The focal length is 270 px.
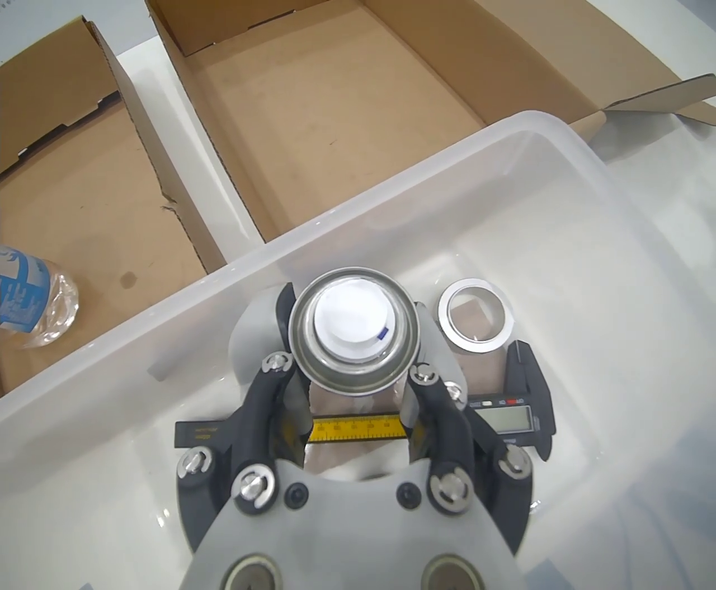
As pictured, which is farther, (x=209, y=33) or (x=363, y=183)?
(x=209, y=33)

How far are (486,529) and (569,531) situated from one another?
0.575ft

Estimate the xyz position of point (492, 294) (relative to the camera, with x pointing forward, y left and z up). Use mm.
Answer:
(184, -97, 8)

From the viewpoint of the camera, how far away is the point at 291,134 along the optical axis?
0.23 meters

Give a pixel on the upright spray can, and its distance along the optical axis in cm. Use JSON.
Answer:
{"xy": [355, 334], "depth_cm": 9.2}

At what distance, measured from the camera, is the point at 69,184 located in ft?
0.74

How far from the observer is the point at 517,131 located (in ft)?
0.35

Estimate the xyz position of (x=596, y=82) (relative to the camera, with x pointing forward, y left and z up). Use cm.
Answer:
(15.6, -16.0, 14.7)

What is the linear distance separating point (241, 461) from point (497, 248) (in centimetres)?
20.8

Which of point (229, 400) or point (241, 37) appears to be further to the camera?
point (241, 37)

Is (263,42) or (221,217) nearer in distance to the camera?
(221,217)

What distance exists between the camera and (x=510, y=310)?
0.18 metres

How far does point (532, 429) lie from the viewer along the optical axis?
0.15m

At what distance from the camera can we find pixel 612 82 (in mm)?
157

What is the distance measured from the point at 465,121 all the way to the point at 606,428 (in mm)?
261

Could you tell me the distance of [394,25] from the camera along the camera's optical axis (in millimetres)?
253

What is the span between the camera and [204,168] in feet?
0.74

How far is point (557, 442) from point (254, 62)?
415 millimetres
